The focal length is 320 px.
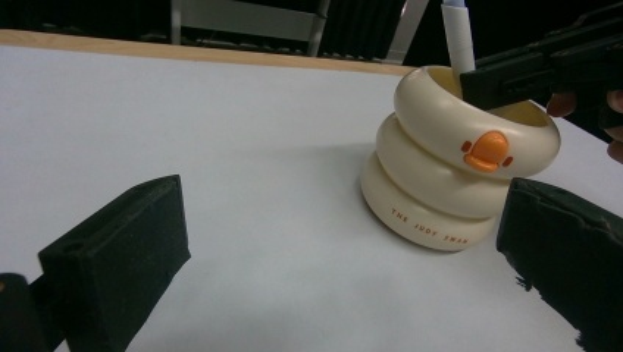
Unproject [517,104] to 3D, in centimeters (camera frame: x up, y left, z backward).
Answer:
(4.8, -13.9, -21.4)

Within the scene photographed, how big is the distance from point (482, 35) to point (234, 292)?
1.24 metres

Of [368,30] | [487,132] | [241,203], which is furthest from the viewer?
[368,30]

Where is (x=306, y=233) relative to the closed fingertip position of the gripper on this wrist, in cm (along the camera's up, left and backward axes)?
(-3.0, 1.3, -9.1)

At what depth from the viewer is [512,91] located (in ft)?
0.56

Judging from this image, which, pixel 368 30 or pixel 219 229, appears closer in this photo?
pixel 219 229

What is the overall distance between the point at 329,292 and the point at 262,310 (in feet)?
0.13

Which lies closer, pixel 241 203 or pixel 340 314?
pixel 340 314

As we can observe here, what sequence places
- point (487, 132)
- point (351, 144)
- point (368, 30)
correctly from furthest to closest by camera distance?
point (368, 30) → point (351, 144) → point (487, 132)

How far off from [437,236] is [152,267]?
17.5 centimetres

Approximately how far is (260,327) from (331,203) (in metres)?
0.10

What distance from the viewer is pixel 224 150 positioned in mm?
250

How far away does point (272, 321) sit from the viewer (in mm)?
156

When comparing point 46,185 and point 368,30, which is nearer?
point 46,185

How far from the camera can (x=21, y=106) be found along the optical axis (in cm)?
22.9

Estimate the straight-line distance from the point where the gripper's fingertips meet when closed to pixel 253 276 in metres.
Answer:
0.09

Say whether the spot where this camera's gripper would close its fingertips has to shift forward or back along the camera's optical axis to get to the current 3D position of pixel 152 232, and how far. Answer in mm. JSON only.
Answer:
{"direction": "back", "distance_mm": 41}

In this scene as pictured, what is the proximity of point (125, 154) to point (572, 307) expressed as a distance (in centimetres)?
24.1

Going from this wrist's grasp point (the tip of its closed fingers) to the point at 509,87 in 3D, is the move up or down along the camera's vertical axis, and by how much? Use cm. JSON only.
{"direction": "up", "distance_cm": 5.6}

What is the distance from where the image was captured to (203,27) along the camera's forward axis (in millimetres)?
1590

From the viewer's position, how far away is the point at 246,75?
1.205ft

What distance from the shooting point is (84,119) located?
0.774ft

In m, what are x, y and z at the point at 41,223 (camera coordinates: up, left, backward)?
(-0.025, 0.140, -0.164)

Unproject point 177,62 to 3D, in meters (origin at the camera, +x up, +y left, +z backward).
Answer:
(0.125, 0.148, -0.348)

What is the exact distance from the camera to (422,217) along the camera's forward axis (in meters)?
0.20

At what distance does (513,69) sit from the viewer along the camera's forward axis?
0.17 m

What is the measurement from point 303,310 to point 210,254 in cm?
5.9
